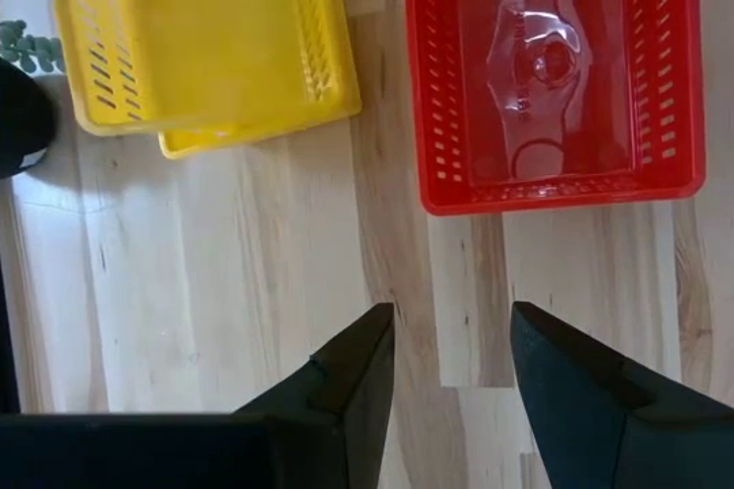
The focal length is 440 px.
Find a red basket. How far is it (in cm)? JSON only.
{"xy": [557, 80], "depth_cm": 24.0}
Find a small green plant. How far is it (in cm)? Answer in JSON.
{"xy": [31, 52], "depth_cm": 30.0}
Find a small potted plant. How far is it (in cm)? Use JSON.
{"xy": [16, 110], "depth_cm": 30.2}
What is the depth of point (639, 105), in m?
0.225
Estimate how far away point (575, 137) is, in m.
0.239
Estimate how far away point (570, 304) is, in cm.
24.8
